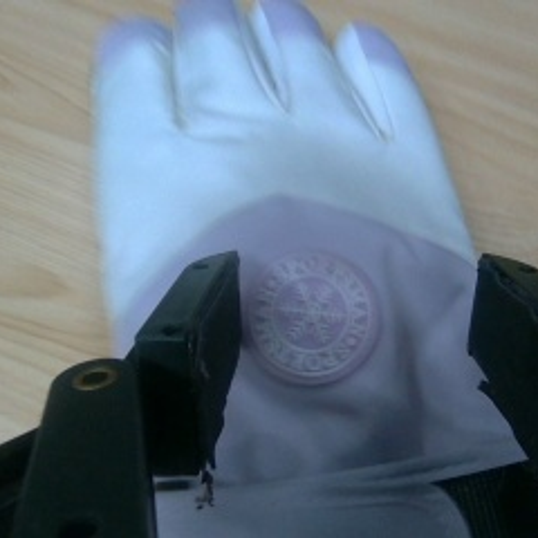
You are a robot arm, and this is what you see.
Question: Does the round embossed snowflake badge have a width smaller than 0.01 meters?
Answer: no

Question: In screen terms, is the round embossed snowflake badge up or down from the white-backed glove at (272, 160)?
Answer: down

